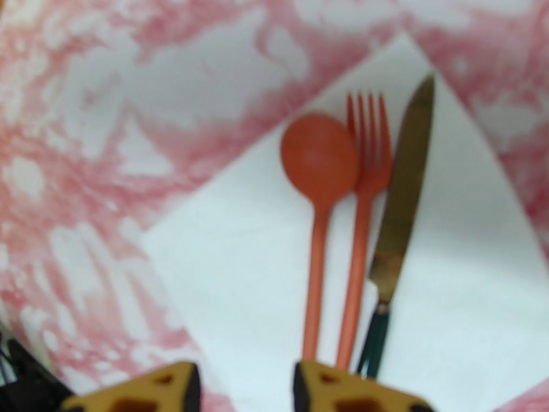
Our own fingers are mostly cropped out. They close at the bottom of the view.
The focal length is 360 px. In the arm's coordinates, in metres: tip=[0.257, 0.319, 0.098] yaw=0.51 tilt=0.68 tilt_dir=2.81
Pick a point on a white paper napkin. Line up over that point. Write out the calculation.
White paper napkin: pixel (246, 265)
Spot straight below the gripper: (341, 301)
Gap right in the image ~ -0.055 m
Gap up in the image ~ 0.016 m
Image right, in the arm's axes = (cos(yaw), sin(yaw)) = (cos(0.51), sin(0.51)) = (0.873, 0.488)
Image up, in the arm's axes = (-sin(yaw), cos(yaw)) = (-0.488, 0.873)
Move = gap right * image right + gap up * image up = -0.055 * (0.873, 0.488) + 0.016 * (-0.488, 0.873) = (-0.056, -0.013) m
New position = tip + move = (0.257, 0.319) + (-0.056, -0.013) = (0.201, 0.306) m
Length of the move = sqrt((-0.056)**2 + (-0.013)**2) = 0.057 m
Lined up before moving (within 0.02 m)? 0.057 >= 0.02, so no
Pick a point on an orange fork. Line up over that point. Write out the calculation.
Orange fork: pixel (368, 157)
Spot straight below the gripper: (341, 301)
Gap right in the image ~ 0.014 m
Gap up in the image ~ 0.071 m
Image right, in the arm's axes = (cos(yaw), sin(yaw)) = (cos(0.51), sin(0.51)) = (0.873, 0.488)
Image up, in the arm's axes = (-sin(yaw), cos(yaw)) = (-0.488, 0.873)
Move = gap right * image right + gap up * image up = 0.014 * (0.873, 0.488) + 0.071 * (-0.488, 0.873) = (-0.022, 0.069) m
New position = tip + move = (0.257, 0.319) + (-0.022, 0.069) = (0.235, 0.388) m
Length of the move = sqrt((-0.022)**2 + 0.069**2) = 0.072 m
Lined up before moving (within 0.02 m)? 0.072 >= 0.02, so no
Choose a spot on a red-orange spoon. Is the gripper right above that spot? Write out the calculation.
Red-orange spoon: pixel (319, 157)
Spot straight below the gripper: (341, 301)
Gap right in the image ~ -0.007 m
Gap up in the image ~ 0.070 m
Image right, in the arm's axes = (cos(yaw), sin(yaw)) = (cos(0.51), sin(0.51)) = (0.873, 0.488)
Image up, in the arm's axes = (-sin(yaw), cos(yaw)) = (-0.488, 0.873)
Move = gap right * image right + gap up * image up = -0.007 * (0.873, 0.488) + 0.070 * (-0.488, 0.873) = (-0.040, 0.058) m
New position = tip + move = (0.257, 0.319) + (-0.040, 0.058) = (0.217, 0.377) m
Length of the move = sqrt((-0.040)**2 + 0.058**2) = 0.070 m
Lined up (within 0.02 m)? 0.070 >= 0.02, so no
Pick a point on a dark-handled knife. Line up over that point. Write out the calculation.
Dark-handled knife: pixel (405, 184)
Spot straight below the gripper: (341, 301)
Gap right in the image ~ 0.031 m
Gap up in the image ~ 0.058 m
Image right, in the arm's axes = (cos(yaw), sin(yaw)) = (cos(0.51), sin(0.51)) = (0.873, 0.488)
Image up, in the arm's axes = (-sin(yaw), cos(yaw)) = (-0.488, 0.873)
Move = gap right * image right + gap up * image up = 0.031 * (0.873, 0.488) + 0.058 * (-0.488, 0.873) = (-0.001, 0.066) m
New position = tip + move = (0.257, 0.319) + (-0.001, 0.066) = (0.256, 0.385) m
Length of the move = sqrt((-0.001)**2 + 0.066**2) = 0.066 m
Lined up before moving (within 0.02 m)? 0.066 >= 0.02, so no
